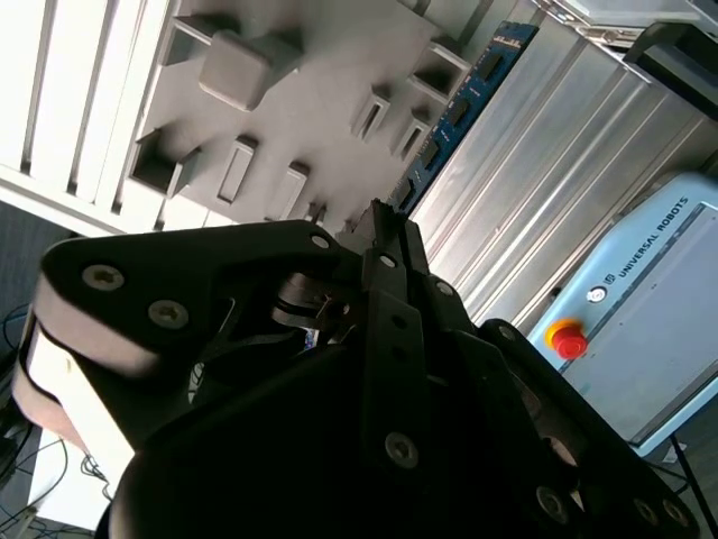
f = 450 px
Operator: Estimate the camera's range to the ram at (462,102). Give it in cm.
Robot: About 16.4 cm
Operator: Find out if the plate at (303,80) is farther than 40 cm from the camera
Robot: No
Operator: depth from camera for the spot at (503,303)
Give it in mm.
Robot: About 447 mm
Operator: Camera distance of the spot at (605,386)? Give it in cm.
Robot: About 46.1 cm
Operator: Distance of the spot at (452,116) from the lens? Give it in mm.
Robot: About 165 mm
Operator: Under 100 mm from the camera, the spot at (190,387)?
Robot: Yes
